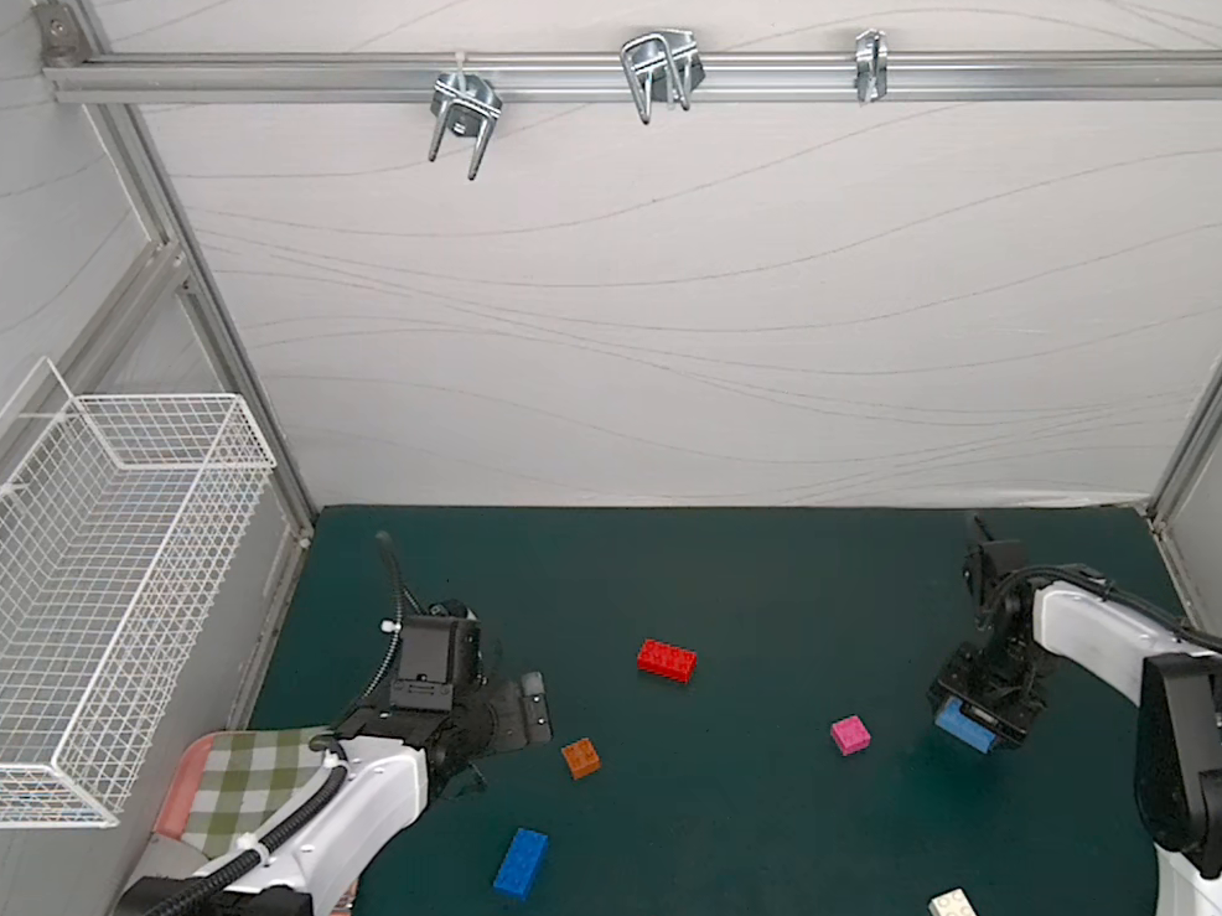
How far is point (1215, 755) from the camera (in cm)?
57.0
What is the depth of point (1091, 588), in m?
0.730
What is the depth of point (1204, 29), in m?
0.829
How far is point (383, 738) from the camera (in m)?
0.632
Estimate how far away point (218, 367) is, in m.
1.047
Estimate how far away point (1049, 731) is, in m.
0.918
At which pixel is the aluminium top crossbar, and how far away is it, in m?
(62, 73), 0.779 m
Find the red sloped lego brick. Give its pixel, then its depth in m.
(674, 662), 1.068 m
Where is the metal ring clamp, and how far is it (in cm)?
(871, 74), 79.9 cm
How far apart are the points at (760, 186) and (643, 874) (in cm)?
70.6
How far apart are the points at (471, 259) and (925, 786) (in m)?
0.777
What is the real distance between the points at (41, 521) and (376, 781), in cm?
40.1
